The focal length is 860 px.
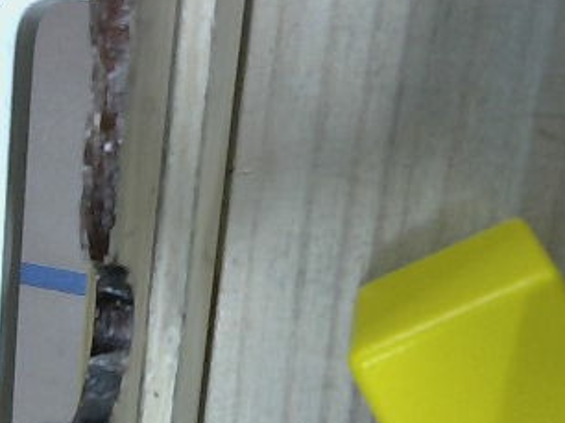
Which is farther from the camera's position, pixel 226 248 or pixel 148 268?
pixel 226 248

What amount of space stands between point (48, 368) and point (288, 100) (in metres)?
0.221

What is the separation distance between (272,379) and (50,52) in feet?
0.597

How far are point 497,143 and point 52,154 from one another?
210 millimetres

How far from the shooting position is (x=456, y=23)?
8.58 inches

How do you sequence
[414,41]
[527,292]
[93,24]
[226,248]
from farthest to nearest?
[226,248]
[414,41]
[527,292]
[93,24]

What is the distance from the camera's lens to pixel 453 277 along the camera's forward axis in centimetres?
20.6

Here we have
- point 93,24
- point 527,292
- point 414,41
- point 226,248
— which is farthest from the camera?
point 226,248

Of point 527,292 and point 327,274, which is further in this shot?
point 327,274

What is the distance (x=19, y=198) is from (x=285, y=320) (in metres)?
0.081

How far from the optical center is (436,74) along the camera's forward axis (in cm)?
22.2

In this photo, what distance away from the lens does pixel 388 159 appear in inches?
9.03

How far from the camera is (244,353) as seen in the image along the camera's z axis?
24.9 cm

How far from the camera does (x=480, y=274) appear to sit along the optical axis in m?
0.199

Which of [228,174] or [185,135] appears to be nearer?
[185,135]

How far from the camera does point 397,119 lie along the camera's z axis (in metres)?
0.226

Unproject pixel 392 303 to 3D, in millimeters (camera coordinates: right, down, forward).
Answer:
(26, 22, 210)

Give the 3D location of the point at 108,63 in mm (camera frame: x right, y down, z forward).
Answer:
(-32, -27, 158)

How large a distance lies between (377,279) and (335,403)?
0.133 ft

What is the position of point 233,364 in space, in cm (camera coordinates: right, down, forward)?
(-1.4, 4.4, 25.1)

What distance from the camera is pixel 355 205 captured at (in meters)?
0.234

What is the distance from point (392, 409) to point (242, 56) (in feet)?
0.319

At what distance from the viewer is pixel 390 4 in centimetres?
21.8
